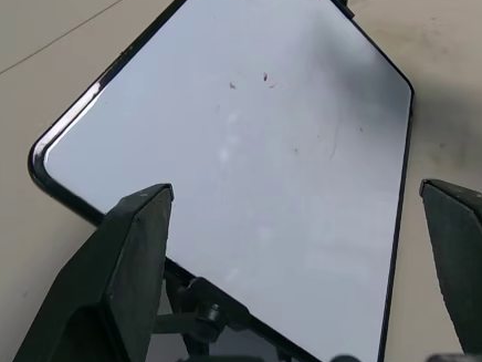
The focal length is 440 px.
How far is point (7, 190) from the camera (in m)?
0.309
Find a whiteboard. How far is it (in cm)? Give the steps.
Position in the image: (258, 103)
Opposite edges: (145, 43), (387, 282)
Apparent size = √((387 − 145)² + (282 − 43)²) = 340 px
Actual size ≈ 19.2 cm
Distance = focal length × actual size ÷ apparent size = 440 × 19.2 ÷ 340 = 24.8 cm
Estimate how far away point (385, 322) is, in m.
0.249
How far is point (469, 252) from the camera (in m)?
0.096
